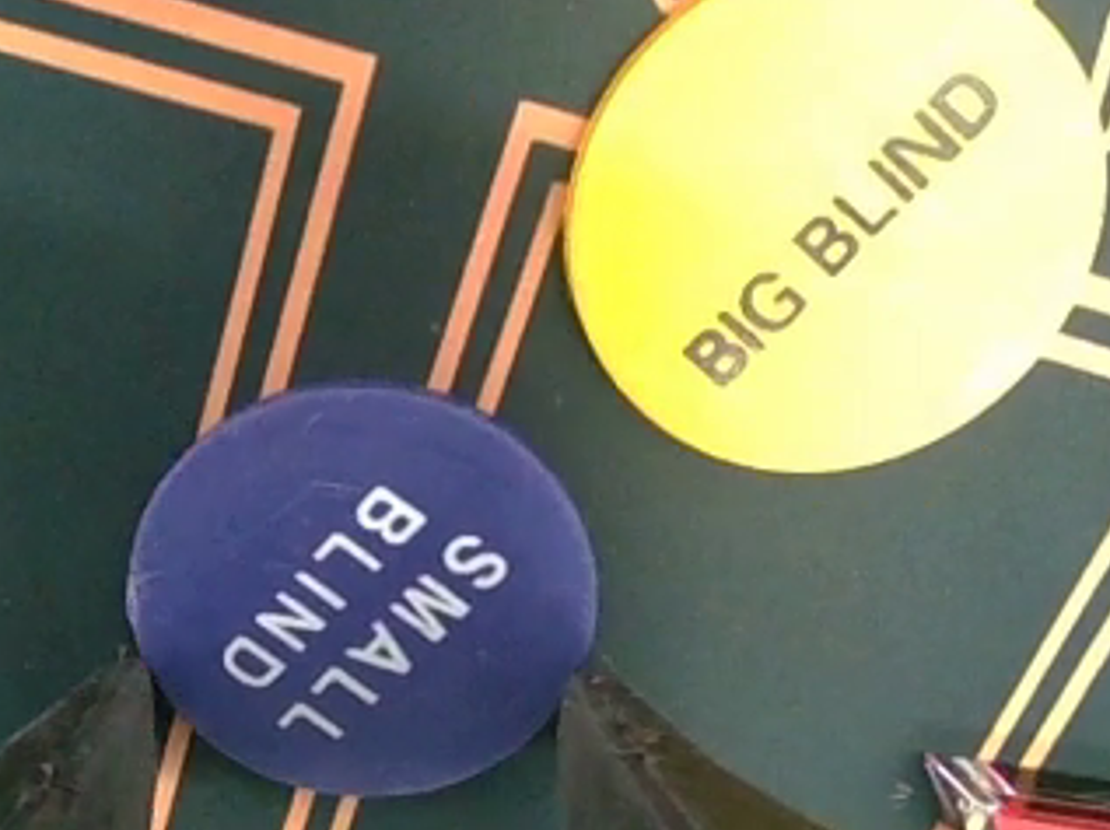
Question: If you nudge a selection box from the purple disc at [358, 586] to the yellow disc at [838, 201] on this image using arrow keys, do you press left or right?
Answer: Right

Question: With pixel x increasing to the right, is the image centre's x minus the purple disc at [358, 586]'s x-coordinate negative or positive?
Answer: Positive

